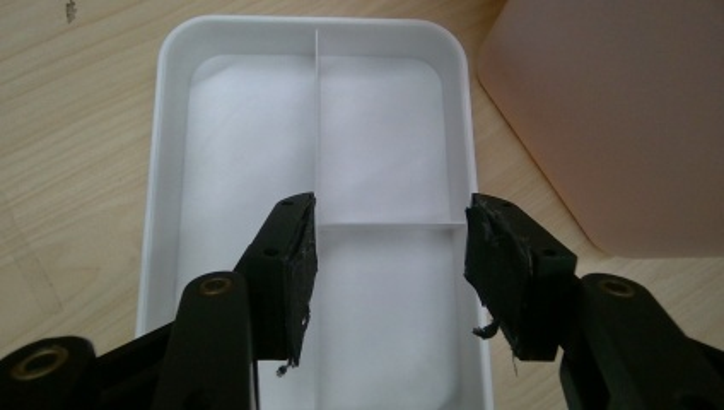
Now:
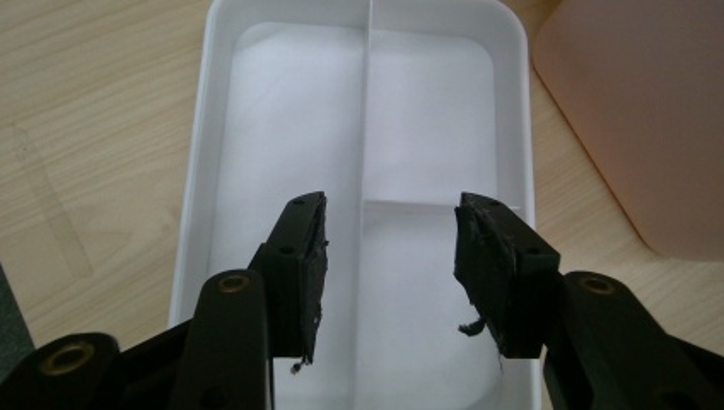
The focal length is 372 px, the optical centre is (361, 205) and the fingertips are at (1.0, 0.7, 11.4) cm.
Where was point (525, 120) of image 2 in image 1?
[467, 136]
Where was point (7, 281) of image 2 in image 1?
out of view
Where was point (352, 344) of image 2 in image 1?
[318, 358]
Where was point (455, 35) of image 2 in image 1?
[402, 56]
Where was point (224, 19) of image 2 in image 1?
[178, 55]
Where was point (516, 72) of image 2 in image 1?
[458, 91]
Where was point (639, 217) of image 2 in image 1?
[587, 220]
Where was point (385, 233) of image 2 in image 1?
[344, 254]
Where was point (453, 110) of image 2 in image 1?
[403, 130]
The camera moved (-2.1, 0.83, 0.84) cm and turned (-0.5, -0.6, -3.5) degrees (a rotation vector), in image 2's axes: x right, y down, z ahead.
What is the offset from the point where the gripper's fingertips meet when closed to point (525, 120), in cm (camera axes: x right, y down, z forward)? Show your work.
Match in image 1: (467, 136)
Lens distortion: small
Without the rotation = (467, 136) rotated by (0.5, 0.6, 3.5) degrees = (476, 139)
Shift in x = 476 - 525 = -49 px
Pixels from centre = 476 - 361 = 115 px
Depth = (focal length × move right - pixels from centre × move ahead) / shift = (372 × (-2.1) - 115 × 0.84) / (-49) = (-781.2 - 96.6) / (-49) = -877.8 / (-49) = 17.9 cm
Right of the camera = (x - centre x) × depth / focal length = (525 - 361) × 17.9 / 372 = 7.9 cm
Down from the camera = (y - centre y) × depth / focal length = (120 - 205) × 17.9 / 372 = -4.1 cm
From the fingertips = (right, down, depth) - fingertips = (7.9, -4.1, 17.9) - (1.0, 0.7, 11.4) = (6.9, -4.8, 6.5) cm
Would closing now pinch that exact spot? no
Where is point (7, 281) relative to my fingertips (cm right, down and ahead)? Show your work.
Match in image 1: out of view, so can't triangulate
Depth ≈ 17.8 cm
Right of the camera ≈ -17.1 cm
Down from the camera ≈ 3.7 cm
From the fingertips = (right, down, depth) - fingertips = (-17.1, 3.7, 17.8) - (1.0, 0.7, 11.4) = (-18.1, 3.0, 6.4) cm
Would closing now pinch that exact spot? no
